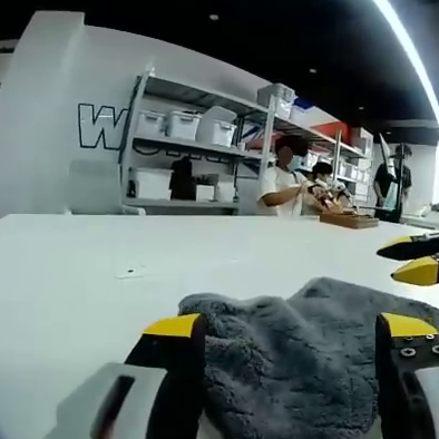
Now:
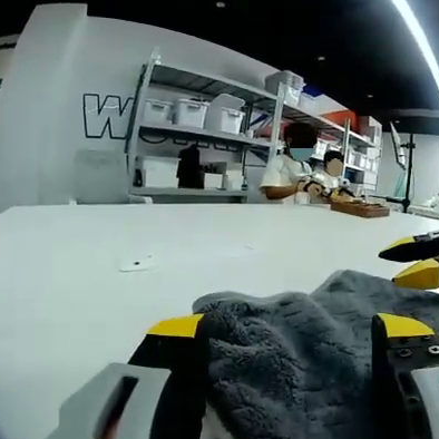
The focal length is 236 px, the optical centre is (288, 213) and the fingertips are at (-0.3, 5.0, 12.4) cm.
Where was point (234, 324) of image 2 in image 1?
[213, 320]
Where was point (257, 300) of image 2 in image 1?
[236, 301]
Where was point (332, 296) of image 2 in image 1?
[308, 302]
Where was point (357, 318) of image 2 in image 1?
[328, 320]
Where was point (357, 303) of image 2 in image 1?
[330, 307]
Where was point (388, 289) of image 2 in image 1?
[362, 294]
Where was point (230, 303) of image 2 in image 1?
[210, 302]
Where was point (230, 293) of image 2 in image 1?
[211, 294]
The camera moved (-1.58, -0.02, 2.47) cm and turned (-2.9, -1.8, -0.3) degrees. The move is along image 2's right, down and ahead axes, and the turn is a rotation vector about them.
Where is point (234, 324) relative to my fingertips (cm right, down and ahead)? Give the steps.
In image 1: (213, 320)
Lens distortion: too large to triangulate
Depth ≈ 13.3 cm
Right of the camera ≈ -3.3 cm
Down from the camera ≈ 6.9 cm
Offset = (right, down, depth) - fingertips = (-3.3, 6.9, 13.3) - (-0.3, 5.0, 12.4) = (-3.0, 1.9, 0.9) cm
If I closed now, would that point be between the fingertips? no
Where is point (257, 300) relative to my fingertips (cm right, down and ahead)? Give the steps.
In image 1: (236, 301)
Lens distortion: too large to triangulate
Depth ≈ 17.7 cm
Right of the camera ≈ -2.4 cm
Down from the camera ≈ 6.9 cm
Offset = (right, down, depth) - fingertips = (-2.4, 6.9, 17.7) - (-0.3, 5.0, 12.4) = (-2.1, 1.9, 5.3) cm
If I closed now, would that point be between the fingertips? no
